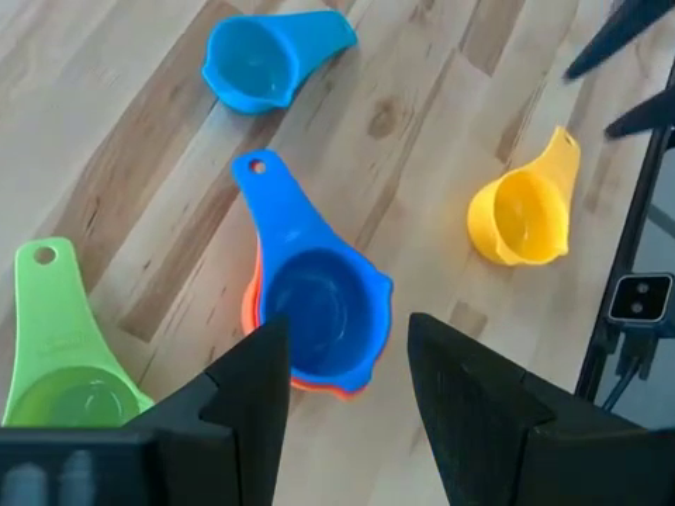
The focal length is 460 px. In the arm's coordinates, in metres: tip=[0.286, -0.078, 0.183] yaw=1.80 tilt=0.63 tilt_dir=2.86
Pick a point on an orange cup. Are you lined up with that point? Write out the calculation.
Orange cup: at (252, 300)
Going straight down, the gripper lands at: (229, 343)
Gap right in the picture: about 0.004 m
Gap up in the picture: about 0.023 m
Picture right, in the arm's axes = (cos(yaw), sin(yaw)) = (cos(1.80), sin(1.80)) = (-0.227, 0.974)
Picture up, in the arm's axes = (-sin(yaw), cos(yaw)) = (-0.974, -0.227)
Move = gap right * picture right + gap up * picture up = 0.004 * (-0.227, 0.974) + 0.023 * (-0.974, -0.227) = (-0.023, -0.001) m
Target = tip + move = (0.286, -0.078) + (-0.023, -0.001) = (0.263, -0.079) m
Length of the move = sqrt((-0.023)^2 + (-0.001)^2) = 0.023 m
Lined up (within 0.02 m)? 0.023 >= 0.02, so no
